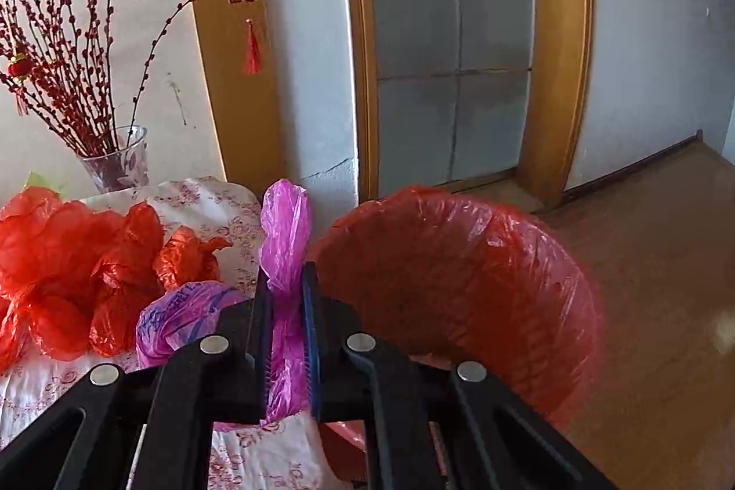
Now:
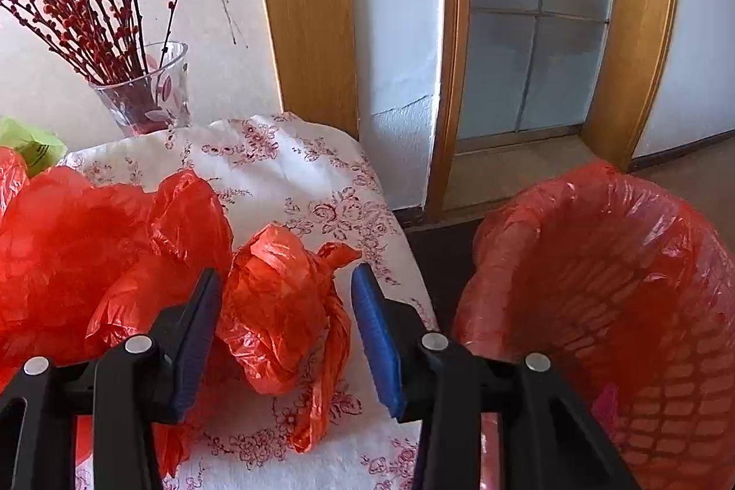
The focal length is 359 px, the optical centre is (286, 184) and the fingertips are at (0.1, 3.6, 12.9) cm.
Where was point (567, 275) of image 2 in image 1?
[411, 275]
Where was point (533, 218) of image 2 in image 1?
[344, 225]
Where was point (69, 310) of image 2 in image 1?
[79, 274]
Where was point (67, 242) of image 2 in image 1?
[79, 240]
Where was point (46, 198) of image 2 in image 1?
[68, 217]
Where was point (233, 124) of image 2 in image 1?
[173, 184]
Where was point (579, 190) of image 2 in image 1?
[386, 205]
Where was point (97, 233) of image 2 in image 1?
[96, 235]
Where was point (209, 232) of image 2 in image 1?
[153, 231]
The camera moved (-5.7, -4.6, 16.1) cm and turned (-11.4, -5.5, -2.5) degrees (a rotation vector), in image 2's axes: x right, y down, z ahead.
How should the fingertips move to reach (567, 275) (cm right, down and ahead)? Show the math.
Same point in image 1: (411, 275)
Lens distortion: too large to triangulate
Depth by eye: about 21.1 cm
Right of the camera: about 22.0 cm
Down from the camera: about 7.2 cm
From the fingertips = (right, down, depth) - fingertips = (22.0, 7.2, 21.1) - (0.1, 3.6, 12.9) = (21.9, 3.6, 8.2) cm
Would closing now pinch that exact spot? no
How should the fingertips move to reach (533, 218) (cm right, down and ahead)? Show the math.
Same point in image 1: (344, 225)
Lens distortion: too large to triangulate
Depth by eye: about 17.5 cm
Right of the camera: about 14.6 cm
Down from the camera: about 2.0 cm
From the fingertips = (right, down, depth) - fingertips = (14.6, 2.0, 17.5) - (0.1, 3.6, 12.9) = (14.5, -1.6, 4.6) cm
Would closing now pinch that exact spot? no
